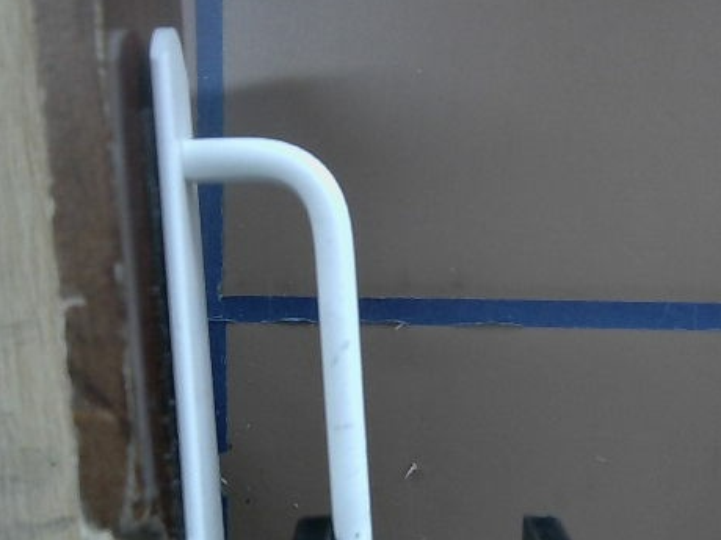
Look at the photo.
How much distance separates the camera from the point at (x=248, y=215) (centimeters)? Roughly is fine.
Roughly 27cm from the viewpoint.
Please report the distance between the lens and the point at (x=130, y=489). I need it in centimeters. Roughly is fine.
About 11cm.
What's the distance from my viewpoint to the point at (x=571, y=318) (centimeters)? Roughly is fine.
26cm from the camera.
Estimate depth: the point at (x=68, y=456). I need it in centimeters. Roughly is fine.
The point at (x=68, y=456) sits about 16cm away.
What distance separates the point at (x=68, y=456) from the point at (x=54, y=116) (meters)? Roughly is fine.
About 0.09m.
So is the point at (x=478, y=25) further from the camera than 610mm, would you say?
no
